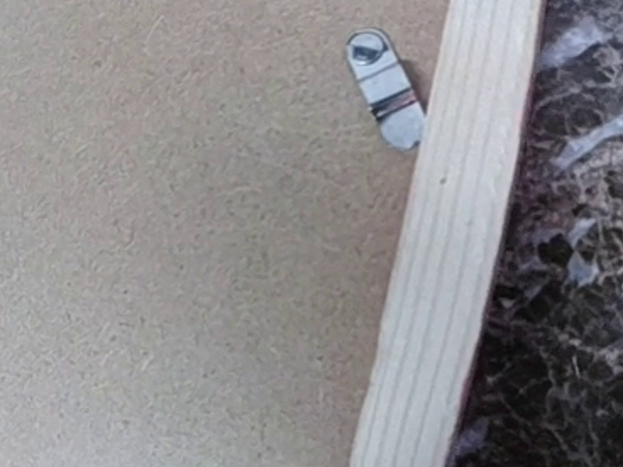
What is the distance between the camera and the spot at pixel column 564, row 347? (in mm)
92 millimeters

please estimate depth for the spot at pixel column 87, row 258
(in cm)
11.8 centimeters

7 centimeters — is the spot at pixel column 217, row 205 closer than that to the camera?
no

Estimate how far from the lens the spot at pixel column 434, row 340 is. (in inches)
3.5 inches

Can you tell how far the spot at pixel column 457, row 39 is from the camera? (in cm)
9.2 centimeters

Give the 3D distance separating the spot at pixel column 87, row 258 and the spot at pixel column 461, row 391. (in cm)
8.1 centimeters

